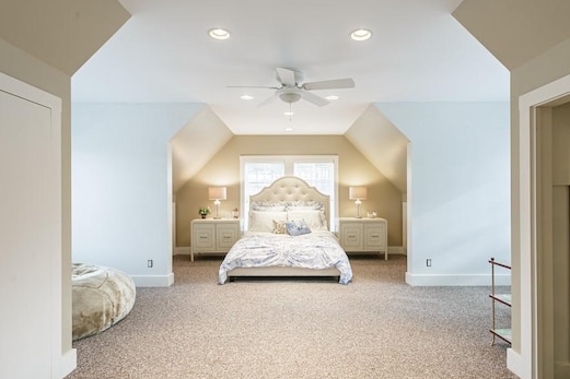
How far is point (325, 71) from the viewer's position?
338cm

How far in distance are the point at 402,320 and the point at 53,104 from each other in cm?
331

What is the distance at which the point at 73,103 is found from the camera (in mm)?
4569

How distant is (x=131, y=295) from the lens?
11.9ft

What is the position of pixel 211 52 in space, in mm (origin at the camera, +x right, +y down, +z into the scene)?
(-612, -1146, 2976)

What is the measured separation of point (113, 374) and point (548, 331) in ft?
9.29

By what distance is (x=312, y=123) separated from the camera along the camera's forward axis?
594 cm

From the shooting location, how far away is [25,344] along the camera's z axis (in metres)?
2.01

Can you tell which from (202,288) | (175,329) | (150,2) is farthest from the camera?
(202,288)

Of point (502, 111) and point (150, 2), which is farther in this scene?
point (502, 111)

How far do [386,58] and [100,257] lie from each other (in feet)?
13.7

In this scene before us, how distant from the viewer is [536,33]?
6.35 ft

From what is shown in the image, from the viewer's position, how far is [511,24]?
200 centimetres

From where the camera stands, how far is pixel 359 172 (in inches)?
278

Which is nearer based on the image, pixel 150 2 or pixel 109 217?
pixel 150 2

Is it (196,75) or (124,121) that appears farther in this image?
(124,121)

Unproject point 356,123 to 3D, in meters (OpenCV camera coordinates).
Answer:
(1.18, -1.08, 5.78)

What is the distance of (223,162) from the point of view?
7080mm

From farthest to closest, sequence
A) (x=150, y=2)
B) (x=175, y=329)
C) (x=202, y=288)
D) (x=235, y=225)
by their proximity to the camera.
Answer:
(x=235, y=225), (x=202, y=288), (x=175, y=329), (x=150, y=2)

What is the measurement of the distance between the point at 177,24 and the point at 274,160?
15.3ft

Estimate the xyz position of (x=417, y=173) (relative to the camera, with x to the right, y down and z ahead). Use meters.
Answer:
(1.73, -0.21, 4.55)

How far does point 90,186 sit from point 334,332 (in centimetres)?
358

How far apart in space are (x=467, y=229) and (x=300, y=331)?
9.17 feet
